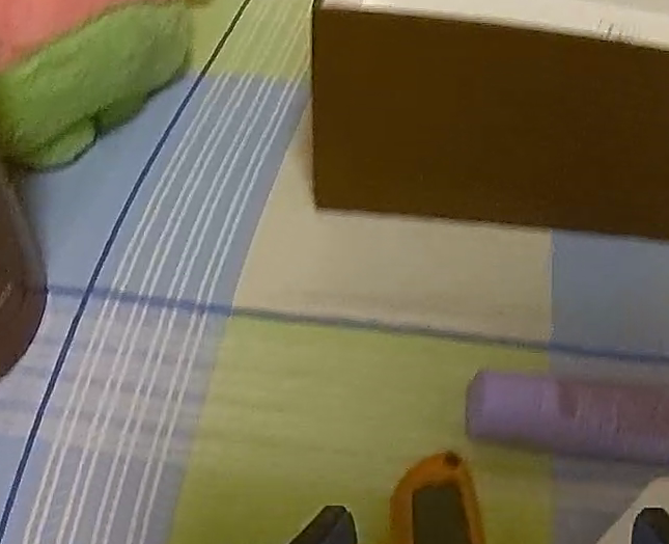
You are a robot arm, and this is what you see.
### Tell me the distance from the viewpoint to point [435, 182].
Roughly 0.365 meters.

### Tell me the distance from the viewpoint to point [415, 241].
Roughly 0.378 meters.

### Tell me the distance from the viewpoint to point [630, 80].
Roughly 0.301 meters.

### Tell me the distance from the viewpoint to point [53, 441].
Roughly 0.311 meters.

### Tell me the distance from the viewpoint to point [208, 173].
Roughly 0.411 meters.

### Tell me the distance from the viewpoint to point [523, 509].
Roughly 0.288 meters.

